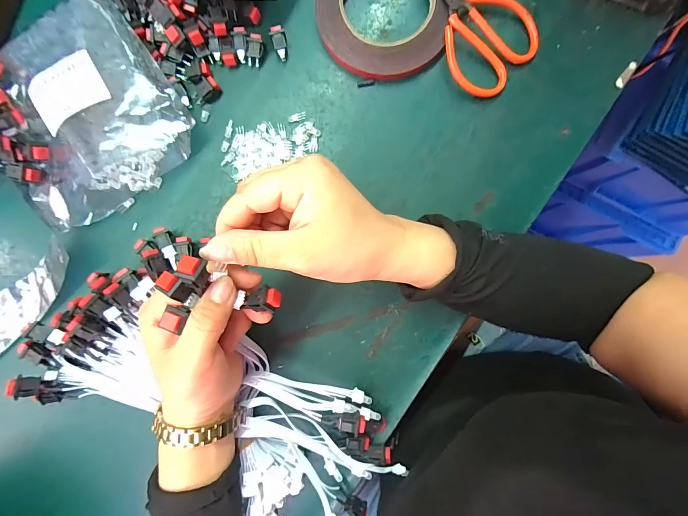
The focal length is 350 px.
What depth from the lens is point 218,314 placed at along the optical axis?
20.1 centimetres

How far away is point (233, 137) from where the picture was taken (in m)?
0.304

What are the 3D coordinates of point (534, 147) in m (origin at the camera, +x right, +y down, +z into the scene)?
(0.171, -0.099, 0.312)

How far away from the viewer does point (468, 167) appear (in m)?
0.310

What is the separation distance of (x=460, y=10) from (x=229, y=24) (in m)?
0.196

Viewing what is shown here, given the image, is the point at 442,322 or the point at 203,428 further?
the point at 442,322

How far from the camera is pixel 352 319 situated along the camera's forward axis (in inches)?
12.01

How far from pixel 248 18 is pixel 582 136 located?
0.310 m

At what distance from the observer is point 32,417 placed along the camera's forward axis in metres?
0.300

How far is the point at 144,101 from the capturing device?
276mm

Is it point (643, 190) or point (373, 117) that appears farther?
point (643, 190)

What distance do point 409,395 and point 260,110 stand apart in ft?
0.930

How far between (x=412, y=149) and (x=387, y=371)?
0.197 meters

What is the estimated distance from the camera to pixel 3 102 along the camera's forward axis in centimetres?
26.4

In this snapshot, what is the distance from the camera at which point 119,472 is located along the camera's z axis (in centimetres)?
30.6

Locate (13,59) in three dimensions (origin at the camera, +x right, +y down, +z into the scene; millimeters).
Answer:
(-262, -157, 276)

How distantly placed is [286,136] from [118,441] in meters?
0.305

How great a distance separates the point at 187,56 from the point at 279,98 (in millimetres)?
84

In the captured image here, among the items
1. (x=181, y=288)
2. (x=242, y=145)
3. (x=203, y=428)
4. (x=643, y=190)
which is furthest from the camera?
(x=643, y=190)

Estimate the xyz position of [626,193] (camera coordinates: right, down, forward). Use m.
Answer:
(0.601, -0.138, 0.740)

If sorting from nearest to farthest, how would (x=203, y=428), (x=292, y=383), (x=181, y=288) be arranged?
(x=181, y=288)
(x=203, y=428)
(x=292, y=383)

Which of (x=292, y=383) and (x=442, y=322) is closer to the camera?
(x=292, y=383)

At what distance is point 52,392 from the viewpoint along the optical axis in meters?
0.286
